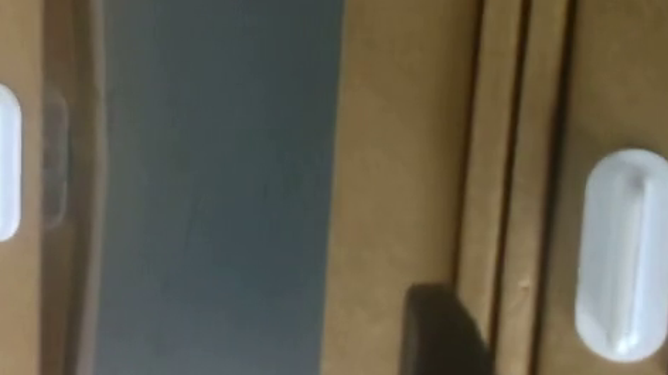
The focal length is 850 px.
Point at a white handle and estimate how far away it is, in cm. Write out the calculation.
Position in the image: (626, 251)
Edge pixels: (617, 361), (638, 149)
Span in the image = √((638 - 617)² + (361 - 149)²) = 213 px
Real span ≈ 3.9 cm
Distance from the camera = focal length × real span / span in the image = 850 × 3.9 / 213 = 15.6 cm
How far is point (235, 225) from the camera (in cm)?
19.3
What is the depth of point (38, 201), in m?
0.22
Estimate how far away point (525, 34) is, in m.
0.16
